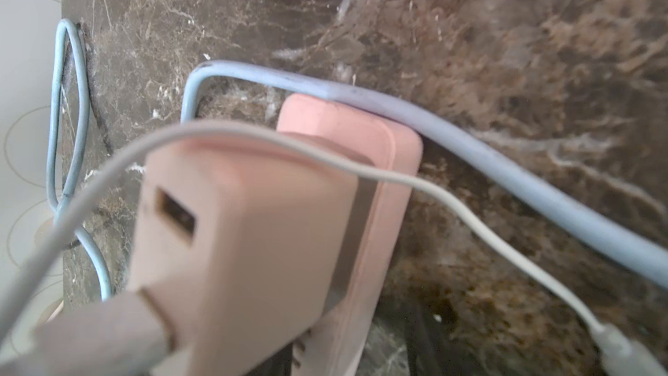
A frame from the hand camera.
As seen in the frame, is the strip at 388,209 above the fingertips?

Yes.

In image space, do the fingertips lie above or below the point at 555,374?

The fingertips appear above the point at 555,374 in the camera image.

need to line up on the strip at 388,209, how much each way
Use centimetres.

You'd go 1.1 cm to the right and 3.3 cm up.

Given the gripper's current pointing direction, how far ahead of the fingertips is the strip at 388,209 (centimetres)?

I'd say 1.0 cm.

